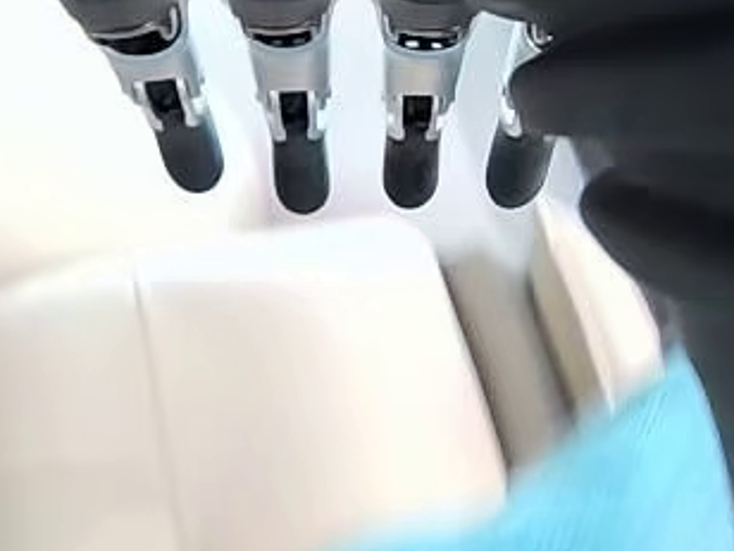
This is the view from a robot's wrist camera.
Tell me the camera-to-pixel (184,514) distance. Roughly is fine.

Around 0.49 meters.

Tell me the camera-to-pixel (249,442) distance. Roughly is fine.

Around 0.51 meters.

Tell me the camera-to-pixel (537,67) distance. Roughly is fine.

Around 0.07 meters.

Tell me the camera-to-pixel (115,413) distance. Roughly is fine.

Around 0.52 meters.

